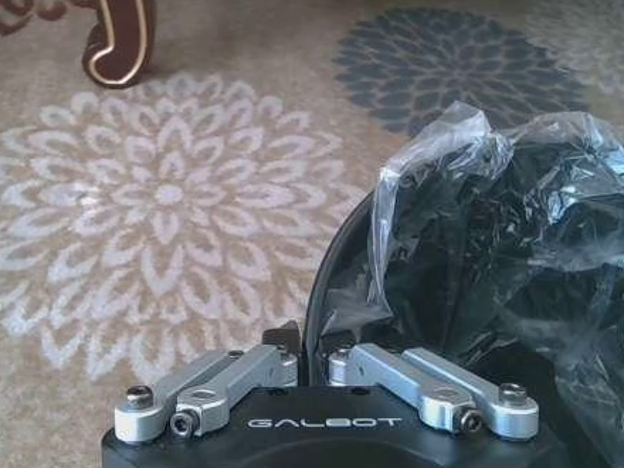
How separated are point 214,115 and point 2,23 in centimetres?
36.8

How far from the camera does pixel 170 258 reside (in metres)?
0.577

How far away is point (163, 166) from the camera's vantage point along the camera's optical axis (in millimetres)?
654

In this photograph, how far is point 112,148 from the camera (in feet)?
2.166

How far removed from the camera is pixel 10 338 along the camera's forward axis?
0.500 metres

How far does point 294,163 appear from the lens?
68.4cm

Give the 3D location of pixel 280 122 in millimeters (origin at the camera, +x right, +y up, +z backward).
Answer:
(-42, 145, -726)

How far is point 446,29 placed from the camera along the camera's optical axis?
0.919 metres

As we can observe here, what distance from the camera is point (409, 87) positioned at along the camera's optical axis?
0.809m

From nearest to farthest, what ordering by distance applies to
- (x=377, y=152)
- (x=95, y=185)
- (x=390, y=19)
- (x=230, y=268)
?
(x=230, y=268) → (x=95, y=185) → (x=377, y=152) → (x=390, y=19)

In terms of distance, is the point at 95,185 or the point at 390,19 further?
the point at 390,19

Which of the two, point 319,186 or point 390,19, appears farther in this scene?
point 390,19

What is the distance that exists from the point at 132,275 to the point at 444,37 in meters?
0.636

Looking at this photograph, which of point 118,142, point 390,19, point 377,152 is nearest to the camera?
point 118,142

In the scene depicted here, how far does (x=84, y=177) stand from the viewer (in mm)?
626

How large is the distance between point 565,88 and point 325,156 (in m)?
0.416

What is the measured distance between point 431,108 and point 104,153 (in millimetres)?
443

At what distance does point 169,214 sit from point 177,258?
0.059 m

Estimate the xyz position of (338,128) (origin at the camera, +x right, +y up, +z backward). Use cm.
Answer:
(3.4, 13.9, -73.5)

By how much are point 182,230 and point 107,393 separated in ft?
0.620

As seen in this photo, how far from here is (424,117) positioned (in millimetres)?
773

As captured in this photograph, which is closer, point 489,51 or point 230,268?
point 230,268

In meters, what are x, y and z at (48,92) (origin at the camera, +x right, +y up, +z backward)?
(-0.344, 0.185, -0.704)
